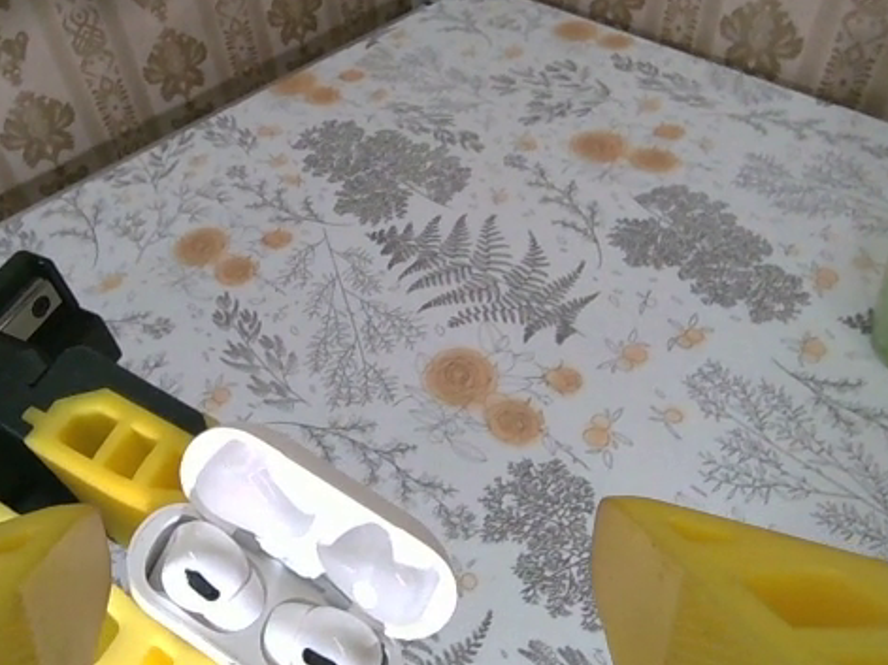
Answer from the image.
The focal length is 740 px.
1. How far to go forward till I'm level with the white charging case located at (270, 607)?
3.0 centimeters in the pointing direction.
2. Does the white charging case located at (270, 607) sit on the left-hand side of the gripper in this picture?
Yes
